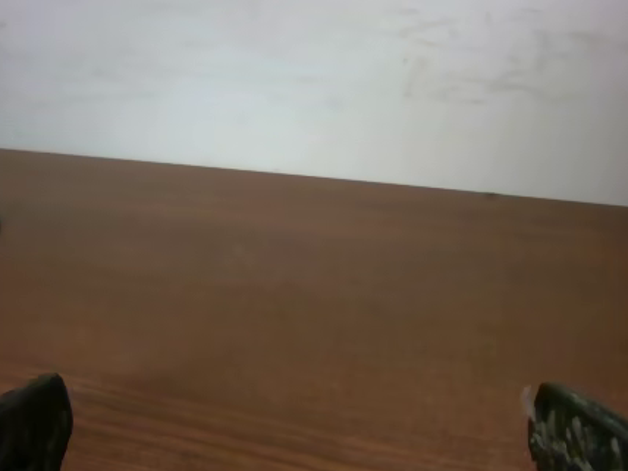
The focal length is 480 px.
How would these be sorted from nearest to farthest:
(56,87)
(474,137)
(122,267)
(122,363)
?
(122,363) < (122,267) < (474,137) < (56,87)

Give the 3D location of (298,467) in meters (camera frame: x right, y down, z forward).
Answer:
(-0.009, 0.133, 0.273)

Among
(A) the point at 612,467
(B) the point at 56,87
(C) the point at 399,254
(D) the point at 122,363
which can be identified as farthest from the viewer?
(B) the point at 56,87

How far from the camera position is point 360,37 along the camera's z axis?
21.62 inches

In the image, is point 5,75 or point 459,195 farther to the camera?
point 5,75

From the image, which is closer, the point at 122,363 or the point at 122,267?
the point at 122,363

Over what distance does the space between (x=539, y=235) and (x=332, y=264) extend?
0.24 metres

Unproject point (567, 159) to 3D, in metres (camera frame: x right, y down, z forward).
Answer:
(0.306, -0.092, 0.577)

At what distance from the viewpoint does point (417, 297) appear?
419mm

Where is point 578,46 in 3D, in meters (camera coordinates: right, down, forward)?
(0.289, -0.206, 0.517)

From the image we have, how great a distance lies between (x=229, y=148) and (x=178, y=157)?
78 millimetres

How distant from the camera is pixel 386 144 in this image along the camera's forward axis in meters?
0.60

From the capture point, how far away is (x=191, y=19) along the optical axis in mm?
570

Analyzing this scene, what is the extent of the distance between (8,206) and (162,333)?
0.31 metres

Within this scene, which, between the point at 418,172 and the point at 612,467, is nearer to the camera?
the point at 612,467

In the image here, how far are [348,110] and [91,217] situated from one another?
1.074 feet

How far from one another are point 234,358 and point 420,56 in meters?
0.40

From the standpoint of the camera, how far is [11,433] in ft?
0.25

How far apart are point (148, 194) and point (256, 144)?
0.505 ft

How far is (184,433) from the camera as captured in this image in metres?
0.29

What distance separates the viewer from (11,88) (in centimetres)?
65.3

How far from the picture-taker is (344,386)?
0.33 meters

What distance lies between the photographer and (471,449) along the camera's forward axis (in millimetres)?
288
